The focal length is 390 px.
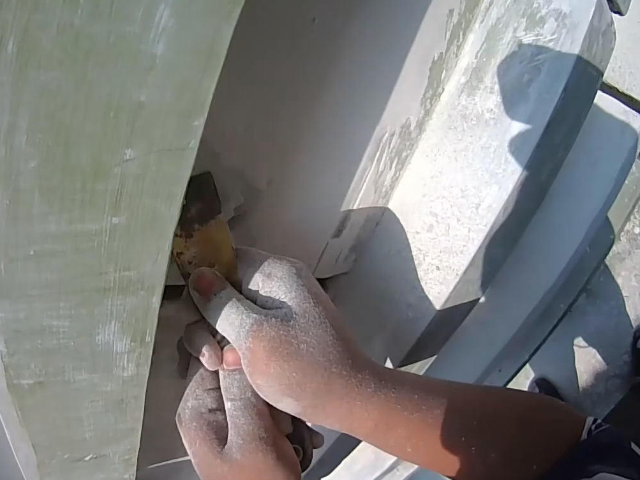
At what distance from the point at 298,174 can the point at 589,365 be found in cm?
120.0

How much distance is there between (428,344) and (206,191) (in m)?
0.217

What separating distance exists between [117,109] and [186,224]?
120 mm

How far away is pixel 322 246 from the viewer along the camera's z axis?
11.95 inches

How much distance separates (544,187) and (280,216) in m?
0.204

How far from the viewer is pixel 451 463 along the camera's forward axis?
215 millimetres

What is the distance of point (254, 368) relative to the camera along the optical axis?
6.93 inches

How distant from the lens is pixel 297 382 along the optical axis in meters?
0.179

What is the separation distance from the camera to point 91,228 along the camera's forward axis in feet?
0.350

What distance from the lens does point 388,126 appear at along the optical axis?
0.877 ft

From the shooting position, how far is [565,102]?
0.701 feet

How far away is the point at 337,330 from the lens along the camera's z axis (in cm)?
19.7

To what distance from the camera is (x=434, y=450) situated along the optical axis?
0.208 meters

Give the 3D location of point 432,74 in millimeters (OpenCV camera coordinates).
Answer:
(83, -121, 259)

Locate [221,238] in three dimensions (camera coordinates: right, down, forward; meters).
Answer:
(-0.055, -0.001, 0.216)

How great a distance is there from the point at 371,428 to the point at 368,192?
0.171m

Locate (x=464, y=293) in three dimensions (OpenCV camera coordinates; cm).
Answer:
(11.4, 4.0, 29.1)

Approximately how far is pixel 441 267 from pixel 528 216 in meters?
0.087
